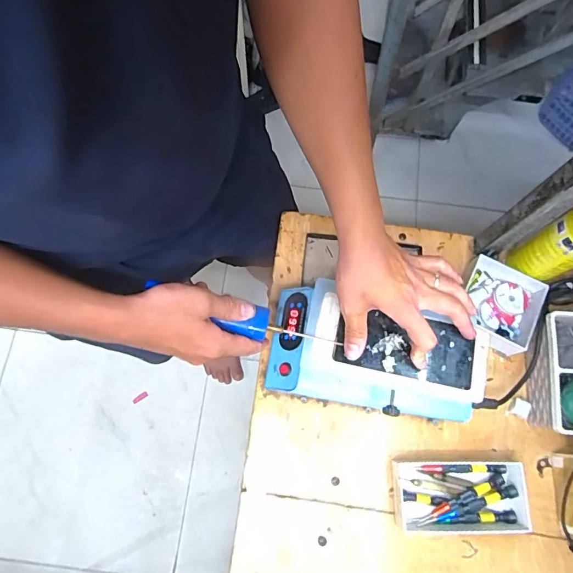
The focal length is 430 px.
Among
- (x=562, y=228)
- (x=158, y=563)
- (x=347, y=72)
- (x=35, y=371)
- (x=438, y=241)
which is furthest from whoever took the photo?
(x=35, y=371)

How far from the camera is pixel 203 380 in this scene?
49.91 inches

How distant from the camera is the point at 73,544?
1.101 meters

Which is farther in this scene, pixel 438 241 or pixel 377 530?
pixel 438 241

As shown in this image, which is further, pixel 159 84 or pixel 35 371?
pixel 35 371

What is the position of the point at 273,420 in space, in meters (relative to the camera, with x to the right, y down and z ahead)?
(-0.017, 0.179, 0.575)

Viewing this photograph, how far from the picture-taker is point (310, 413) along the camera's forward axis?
57.8cm

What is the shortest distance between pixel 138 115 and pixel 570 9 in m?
1.201

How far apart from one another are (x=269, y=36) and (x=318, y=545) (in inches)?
21.86

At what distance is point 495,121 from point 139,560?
1775 mm

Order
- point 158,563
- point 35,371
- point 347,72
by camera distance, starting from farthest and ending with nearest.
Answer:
1. point 35,371
2. point 158,563
3. point 347,72

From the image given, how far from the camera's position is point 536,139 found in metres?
1.516

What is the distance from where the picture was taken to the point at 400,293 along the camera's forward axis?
16.91 inches

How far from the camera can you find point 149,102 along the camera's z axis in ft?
0.884

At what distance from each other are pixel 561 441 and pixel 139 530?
3.378 ft

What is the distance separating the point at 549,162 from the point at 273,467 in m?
1.454

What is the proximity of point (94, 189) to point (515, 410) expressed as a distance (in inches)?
22.17

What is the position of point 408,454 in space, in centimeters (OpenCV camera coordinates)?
(15.9, 22.0, 56.4)

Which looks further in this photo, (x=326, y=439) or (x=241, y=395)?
(x=241, y=395)

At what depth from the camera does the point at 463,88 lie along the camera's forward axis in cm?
112.6

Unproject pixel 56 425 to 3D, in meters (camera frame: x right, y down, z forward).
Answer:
(-0.644, 0.387, 1.208)

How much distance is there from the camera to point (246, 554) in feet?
1.730

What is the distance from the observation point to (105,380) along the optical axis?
4.116 feet
